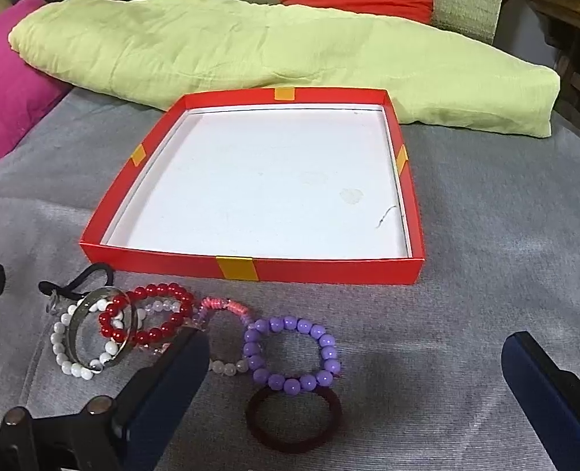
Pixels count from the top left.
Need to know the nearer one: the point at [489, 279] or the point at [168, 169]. point at [489, 279]
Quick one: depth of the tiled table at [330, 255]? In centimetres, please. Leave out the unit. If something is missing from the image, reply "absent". absent
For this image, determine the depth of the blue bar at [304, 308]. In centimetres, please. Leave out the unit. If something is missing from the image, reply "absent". absent
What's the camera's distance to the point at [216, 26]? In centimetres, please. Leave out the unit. 46.5
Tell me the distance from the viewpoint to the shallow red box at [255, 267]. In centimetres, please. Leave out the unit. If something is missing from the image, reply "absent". 23.4
